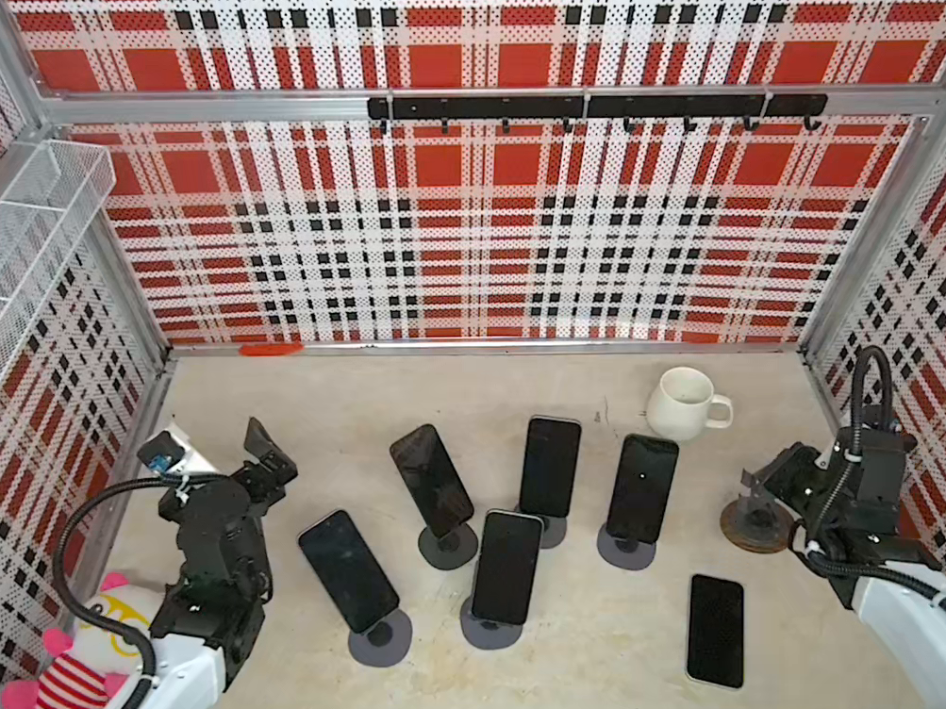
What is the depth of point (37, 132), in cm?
90.0
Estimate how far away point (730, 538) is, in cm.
91.6
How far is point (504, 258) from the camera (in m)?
1.155
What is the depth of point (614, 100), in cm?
90.3
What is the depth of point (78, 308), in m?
1.044
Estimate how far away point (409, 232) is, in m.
1.105
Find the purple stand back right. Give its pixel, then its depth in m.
(622, 552), 0.973 m
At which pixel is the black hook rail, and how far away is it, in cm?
(505, 109), 89.0 cm
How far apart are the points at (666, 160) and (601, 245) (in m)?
0.172
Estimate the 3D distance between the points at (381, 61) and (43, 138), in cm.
44.7
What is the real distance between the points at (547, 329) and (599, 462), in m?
0.426
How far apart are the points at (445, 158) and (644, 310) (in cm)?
47.0
